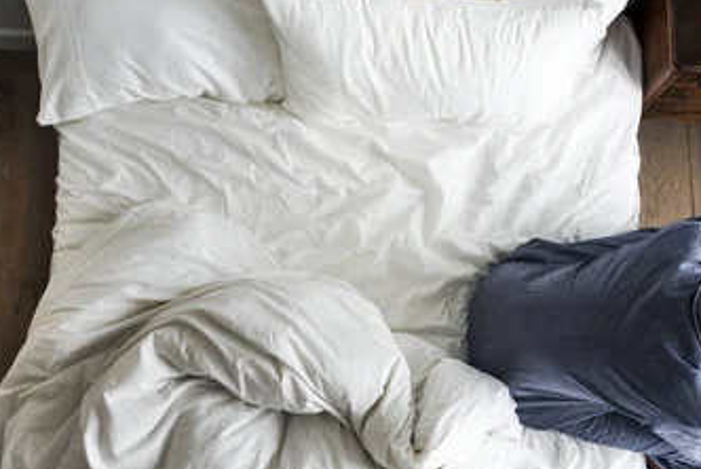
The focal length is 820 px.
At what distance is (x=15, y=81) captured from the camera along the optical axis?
2247 mm

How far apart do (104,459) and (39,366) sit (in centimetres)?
25

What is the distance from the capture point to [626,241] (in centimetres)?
161

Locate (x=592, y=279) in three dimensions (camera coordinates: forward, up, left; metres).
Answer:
(1.48, -0.08, -0.44)

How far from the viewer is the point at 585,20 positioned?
67.0 inches

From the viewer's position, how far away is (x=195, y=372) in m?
1.48

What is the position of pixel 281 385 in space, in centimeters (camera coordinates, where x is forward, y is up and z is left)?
(143, -26, 12)

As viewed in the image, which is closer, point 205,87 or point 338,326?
point 338,326

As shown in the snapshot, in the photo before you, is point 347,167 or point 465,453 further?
point 347,167

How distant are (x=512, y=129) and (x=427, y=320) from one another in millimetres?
470

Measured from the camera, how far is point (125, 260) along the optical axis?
1580 mm

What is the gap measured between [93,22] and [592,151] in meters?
1.11

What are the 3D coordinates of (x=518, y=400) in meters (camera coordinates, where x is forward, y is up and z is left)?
(1.63, -0.34, -0.34)

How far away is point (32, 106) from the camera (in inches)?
87.7

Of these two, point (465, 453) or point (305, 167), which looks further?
point (305, 167)

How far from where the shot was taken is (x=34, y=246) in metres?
2.15

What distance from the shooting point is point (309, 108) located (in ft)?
5.89

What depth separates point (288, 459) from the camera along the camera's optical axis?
1471 mm

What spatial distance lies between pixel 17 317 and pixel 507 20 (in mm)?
1406

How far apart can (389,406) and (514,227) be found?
0.55 metres

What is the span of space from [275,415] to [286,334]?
17 cm
